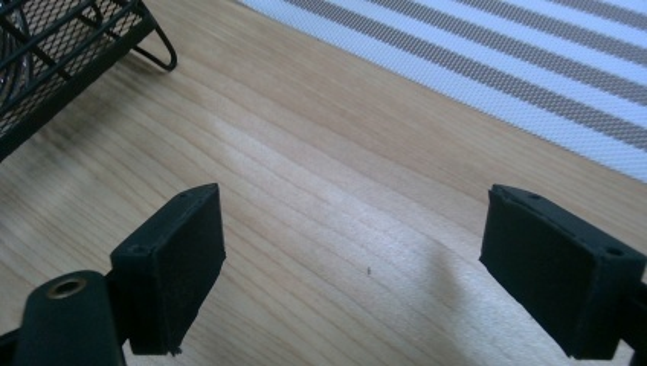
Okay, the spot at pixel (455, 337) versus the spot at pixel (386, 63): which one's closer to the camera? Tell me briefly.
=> I'd say the spot at pixel (455, 337).
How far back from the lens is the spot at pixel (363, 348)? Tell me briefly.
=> Roughly 11.1 cm.
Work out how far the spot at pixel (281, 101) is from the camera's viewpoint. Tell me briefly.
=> 15.4 cm.
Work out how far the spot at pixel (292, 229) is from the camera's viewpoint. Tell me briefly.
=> Roughly 12.9 cm from the viewpoint.
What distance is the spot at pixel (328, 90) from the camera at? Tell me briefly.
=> Its depth is about 15.4 cm.
